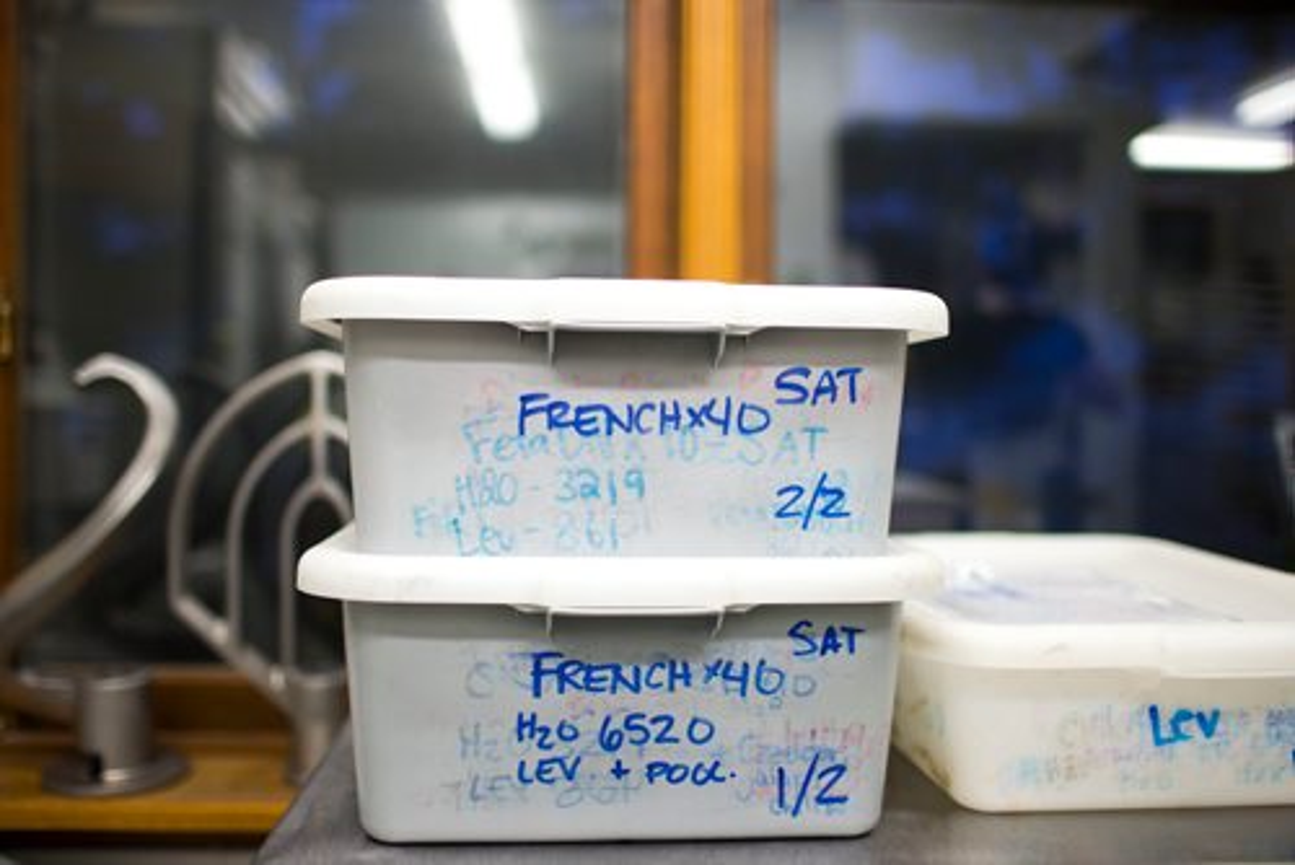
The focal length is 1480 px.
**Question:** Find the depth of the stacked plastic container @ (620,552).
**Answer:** 34.3 inches.

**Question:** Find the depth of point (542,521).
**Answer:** 34.0 inches.

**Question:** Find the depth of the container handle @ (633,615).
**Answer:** 33.7 inches.

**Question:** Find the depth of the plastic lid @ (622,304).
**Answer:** 33.5 inches.

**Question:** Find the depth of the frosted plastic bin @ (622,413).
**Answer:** 34.0 inches.

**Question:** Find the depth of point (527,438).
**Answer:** 33.8 inches.

